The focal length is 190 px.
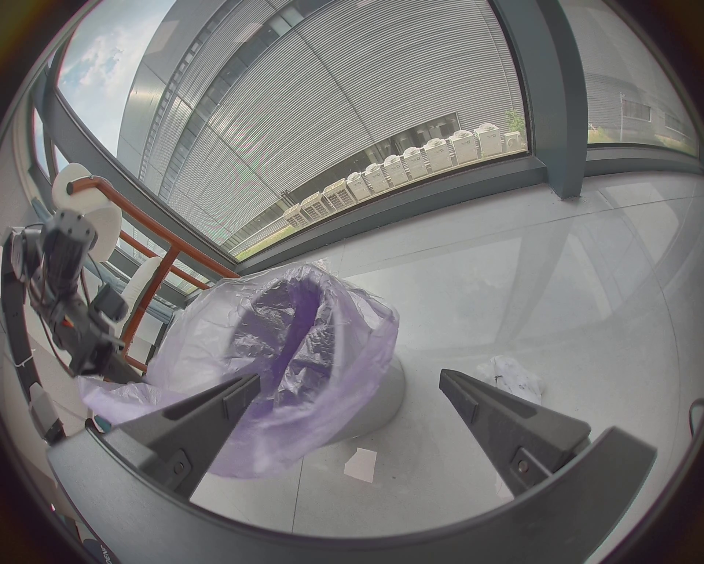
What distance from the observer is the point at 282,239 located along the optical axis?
81.4 cm

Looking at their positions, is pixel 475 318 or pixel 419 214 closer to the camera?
pixel 475 318

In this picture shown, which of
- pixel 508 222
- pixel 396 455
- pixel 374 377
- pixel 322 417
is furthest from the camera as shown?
pixel 508 222

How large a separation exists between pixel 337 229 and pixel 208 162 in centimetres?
53.9

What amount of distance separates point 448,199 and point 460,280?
9.65 inches

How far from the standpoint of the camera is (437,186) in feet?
1.524

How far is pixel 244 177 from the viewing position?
0.567 metres

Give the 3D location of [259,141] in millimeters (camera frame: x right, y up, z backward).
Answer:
(-273, 418, -454)

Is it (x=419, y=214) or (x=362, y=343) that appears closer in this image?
(x=362, y=343)

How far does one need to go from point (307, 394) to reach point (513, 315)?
34.2cm

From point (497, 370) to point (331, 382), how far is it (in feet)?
0.729

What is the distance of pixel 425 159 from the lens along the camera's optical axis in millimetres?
454

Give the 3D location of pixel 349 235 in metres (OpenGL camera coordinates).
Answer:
(-0.005, 0.157, -0.632)

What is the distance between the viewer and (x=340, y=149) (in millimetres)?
466

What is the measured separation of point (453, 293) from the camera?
35.1 cm

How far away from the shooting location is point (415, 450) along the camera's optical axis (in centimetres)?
23.8

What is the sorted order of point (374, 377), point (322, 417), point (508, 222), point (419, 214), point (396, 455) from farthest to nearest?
1. point (419, 214)
2. point (508, 222)
3. point (396, 455)
4. point (374, 377)
5. point (322, 417)

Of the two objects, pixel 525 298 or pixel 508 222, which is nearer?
pixel 525 298

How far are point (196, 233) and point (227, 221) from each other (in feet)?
0.855

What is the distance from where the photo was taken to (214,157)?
0.495m

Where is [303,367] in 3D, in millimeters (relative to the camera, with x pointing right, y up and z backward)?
(-39, -69, -145)

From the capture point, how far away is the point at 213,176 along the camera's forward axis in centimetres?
56.1

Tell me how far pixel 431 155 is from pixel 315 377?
57.3cm
